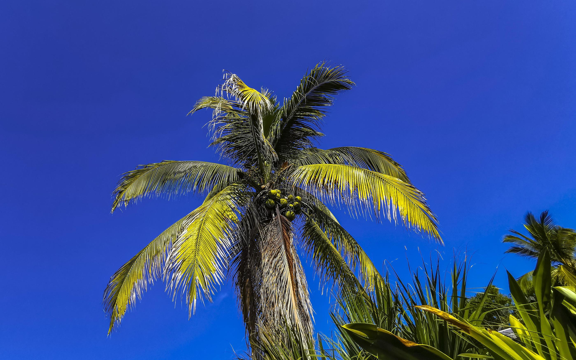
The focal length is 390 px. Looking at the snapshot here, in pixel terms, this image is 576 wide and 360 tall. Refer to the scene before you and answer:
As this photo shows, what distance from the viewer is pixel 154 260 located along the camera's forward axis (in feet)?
22.5

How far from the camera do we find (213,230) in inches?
234

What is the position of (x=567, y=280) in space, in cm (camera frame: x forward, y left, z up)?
(1500, -1078, -390)

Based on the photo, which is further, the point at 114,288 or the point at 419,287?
the point at 114,288

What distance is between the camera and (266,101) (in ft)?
23.9

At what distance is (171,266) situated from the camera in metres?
5.36

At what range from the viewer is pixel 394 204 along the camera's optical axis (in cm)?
623

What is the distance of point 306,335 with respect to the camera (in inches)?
211

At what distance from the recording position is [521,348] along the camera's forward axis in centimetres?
144

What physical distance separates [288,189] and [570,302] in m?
5.76

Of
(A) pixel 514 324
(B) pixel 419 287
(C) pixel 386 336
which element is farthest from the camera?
(B) pixel 419 287

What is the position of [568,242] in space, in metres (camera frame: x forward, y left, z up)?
(17.20, -12.39, -2.77)

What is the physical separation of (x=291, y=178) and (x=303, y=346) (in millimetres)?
4258

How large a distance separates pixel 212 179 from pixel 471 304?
6.13 metres

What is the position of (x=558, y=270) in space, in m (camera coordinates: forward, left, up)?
(15.60, -10.89, -3.63)

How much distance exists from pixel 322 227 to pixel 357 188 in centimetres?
200

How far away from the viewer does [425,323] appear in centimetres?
247

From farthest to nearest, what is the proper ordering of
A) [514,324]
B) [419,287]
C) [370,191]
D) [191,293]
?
1. [370,191]
2. [191,293]
3. [419,287]
4. [514,324]

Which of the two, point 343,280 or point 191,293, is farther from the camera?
point 343,280

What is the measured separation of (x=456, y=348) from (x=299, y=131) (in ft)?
22.1

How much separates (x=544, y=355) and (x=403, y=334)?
96 centimetres

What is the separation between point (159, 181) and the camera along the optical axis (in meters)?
7.84

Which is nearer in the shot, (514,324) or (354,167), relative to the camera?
(514,324)
